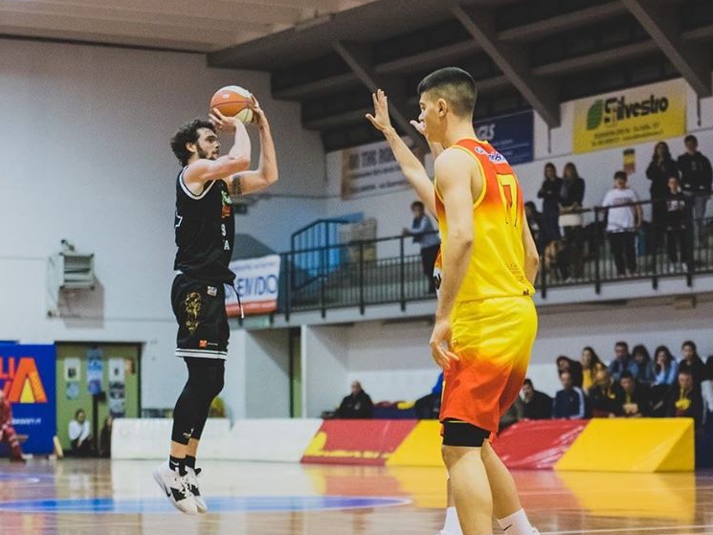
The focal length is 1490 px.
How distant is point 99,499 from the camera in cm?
1311

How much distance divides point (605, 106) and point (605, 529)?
18.1 m

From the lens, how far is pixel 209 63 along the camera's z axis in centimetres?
3237

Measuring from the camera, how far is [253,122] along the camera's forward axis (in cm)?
887

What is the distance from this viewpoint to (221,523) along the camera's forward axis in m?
9.82

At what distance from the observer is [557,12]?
83.6 ft

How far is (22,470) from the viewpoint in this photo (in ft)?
73.6

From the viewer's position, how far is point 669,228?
73.1 feet

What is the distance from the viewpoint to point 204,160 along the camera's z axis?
862cm

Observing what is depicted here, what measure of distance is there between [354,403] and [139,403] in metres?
6.53

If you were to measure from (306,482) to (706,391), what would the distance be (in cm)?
690

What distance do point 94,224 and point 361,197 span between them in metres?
5.74

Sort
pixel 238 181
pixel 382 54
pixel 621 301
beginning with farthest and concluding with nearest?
pixel 382 54, pixel 621 301, pixel 238 181

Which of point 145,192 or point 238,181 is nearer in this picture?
point 238,181

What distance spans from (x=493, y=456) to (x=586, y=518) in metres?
4.58

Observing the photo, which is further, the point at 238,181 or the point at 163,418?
the point at 163,418

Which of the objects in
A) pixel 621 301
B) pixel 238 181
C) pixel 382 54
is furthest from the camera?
pixel 382 54

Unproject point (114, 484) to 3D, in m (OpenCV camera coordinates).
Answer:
(-2.63, 2.36, 16.30)

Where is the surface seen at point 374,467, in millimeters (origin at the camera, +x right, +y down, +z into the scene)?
(274, 3012, 22451)

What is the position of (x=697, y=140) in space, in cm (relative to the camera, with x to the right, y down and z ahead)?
(550, -206, 2393)

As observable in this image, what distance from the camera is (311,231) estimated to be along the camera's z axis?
33.2 m

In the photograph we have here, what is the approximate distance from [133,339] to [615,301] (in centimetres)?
1141

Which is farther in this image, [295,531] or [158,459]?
[158,459]
